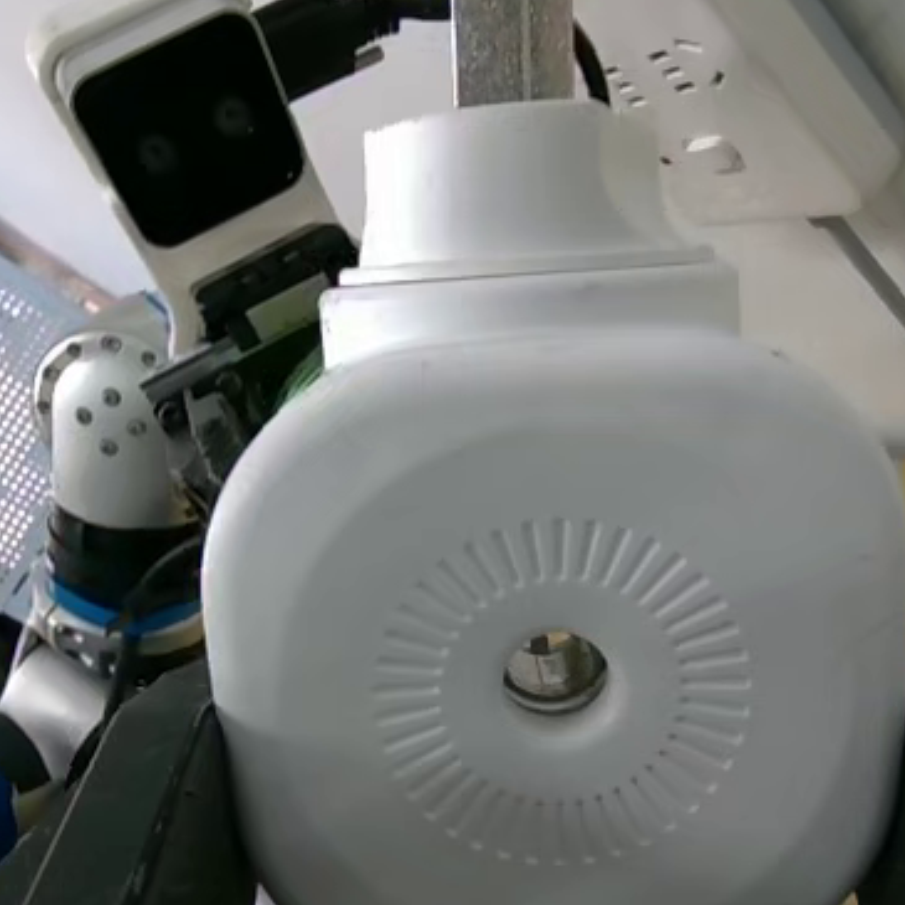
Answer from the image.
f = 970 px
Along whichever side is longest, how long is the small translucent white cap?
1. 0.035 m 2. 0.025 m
2
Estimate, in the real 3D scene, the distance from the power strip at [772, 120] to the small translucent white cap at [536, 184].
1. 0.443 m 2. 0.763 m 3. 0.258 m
3
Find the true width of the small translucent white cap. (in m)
0.013 m
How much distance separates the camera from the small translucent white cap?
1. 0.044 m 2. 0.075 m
2
